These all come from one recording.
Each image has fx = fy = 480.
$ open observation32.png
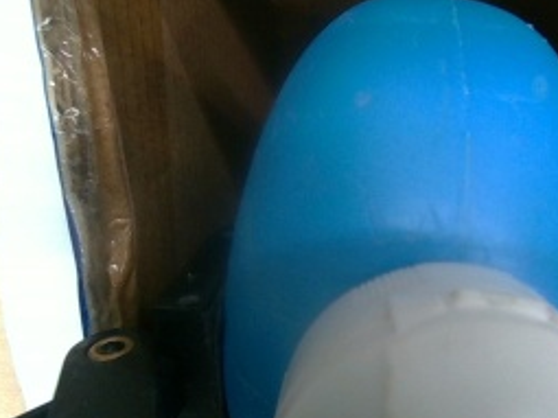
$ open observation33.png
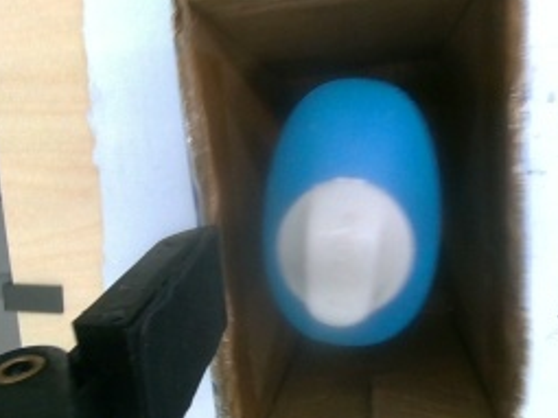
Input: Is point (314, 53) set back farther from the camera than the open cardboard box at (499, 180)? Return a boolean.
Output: true
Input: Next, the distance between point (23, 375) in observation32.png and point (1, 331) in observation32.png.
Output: The distance from point (23, 375) in observation32.png to point (1, 331) in observation32.png is 28 mm.
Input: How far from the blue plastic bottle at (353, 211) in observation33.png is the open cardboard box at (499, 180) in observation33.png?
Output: distance from the open cardboard box at (499, 180) in observation33.png to the blue plastic bottle at (353, 211) in observation33.png is roughly 61 mm
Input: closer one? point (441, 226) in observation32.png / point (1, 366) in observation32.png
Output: Between point (441, 226) in observation32.png and point (1, 366) in observation32.png, the lens is nearest to point (441, 226) in observation32.png.
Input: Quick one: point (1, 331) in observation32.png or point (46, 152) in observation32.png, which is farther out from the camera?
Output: Of point (46, 152) in observation32.png and point (1, 331) in observation32.png, the one sitting further away is point (1, 331) in observation32.png.
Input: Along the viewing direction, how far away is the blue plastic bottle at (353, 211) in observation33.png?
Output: The range from the camera to the blue plastic bottle at (353, 211) in observation33.png is 110 mm.
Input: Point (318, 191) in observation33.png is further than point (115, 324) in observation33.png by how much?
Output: Depth-wise, point (318, 191) in observation33.png exceeds point (115, 324) in observation33.png by 49 mm.
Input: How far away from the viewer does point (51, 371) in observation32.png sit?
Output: The estimated depth of point (51, 371) in observation32.png from the camera is 253 mm.
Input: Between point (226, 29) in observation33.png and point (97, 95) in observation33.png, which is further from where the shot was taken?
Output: Of point (97, 95) in observation33.png and point (226, 29) in observation33.png, the camera is farther from point (97, 95) in observation33.png.
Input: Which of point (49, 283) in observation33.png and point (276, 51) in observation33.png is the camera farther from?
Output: Between point (49, 283) in observation33.png and point (276, 51) in observation33.png, the object deeper in the scene is point (49, 283) in observation33.png.
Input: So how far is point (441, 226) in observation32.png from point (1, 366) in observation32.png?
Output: In the real scene, point (441, 226) in observation32.png and point (1, 366) in observation32.png are separated by 283 mm, point to point.
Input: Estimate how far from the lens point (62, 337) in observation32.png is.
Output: Point (62, 337) in observation32.png sits 249 mm from the camera.
